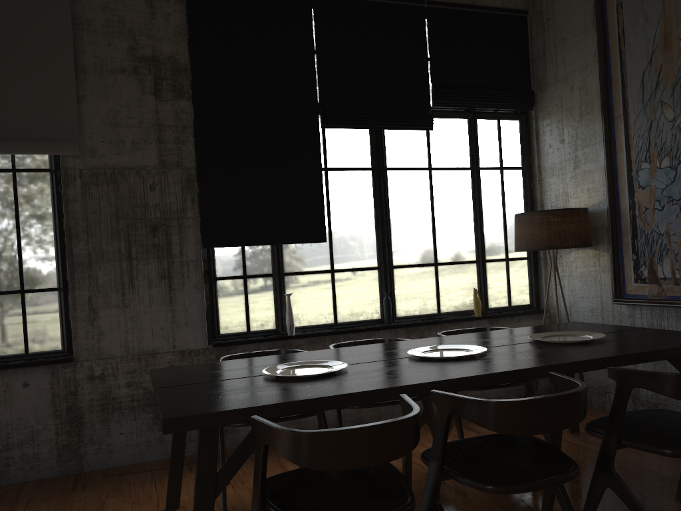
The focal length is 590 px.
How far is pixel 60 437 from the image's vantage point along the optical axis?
5.05 metres

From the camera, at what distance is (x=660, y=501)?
12.4 feet

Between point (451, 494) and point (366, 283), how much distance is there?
99.2 inches

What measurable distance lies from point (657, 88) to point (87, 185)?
504 cm

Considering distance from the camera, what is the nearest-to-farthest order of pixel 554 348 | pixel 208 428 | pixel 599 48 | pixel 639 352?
pixel 208 428
pixel 639 352
pixel 554 348
pixel 599 48

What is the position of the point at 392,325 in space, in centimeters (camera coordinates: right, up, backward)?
(53, -52, -607)

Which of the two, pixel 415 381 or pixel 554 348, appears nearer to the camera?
pixel 415 381

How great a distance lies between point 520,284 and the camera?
22.2 ft

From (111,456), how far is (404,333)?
3017 millimetres

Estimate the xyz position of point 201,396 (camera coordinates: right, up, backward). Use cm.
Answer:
(-72, -64, -307)

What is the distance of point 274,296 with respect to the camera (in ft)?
19.0

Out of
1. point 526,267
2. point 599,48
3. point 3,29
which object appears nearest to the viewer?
point 3,29

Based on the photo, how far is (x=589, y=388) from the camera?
20.4 feet

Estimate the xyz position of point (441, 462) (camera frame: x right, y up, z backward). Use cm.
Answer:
(50, -93, -290)

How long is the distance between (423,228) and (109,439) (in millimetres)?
3699

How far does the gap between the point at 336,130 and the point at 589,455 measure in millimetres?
3793

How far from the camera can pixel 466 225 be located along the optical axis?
6525 mm

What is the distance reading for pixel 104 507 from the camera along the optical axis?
4277mm

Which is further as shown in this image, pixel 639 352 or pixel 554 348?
pixel 554 348

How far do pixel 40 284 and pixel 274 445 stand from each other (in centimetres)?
358

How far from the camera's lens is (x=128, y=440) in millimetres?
5230

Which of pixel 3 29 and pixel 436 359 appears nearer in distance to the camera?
pixel 436 359

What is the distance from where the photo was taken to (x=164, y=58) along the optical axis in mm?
5370
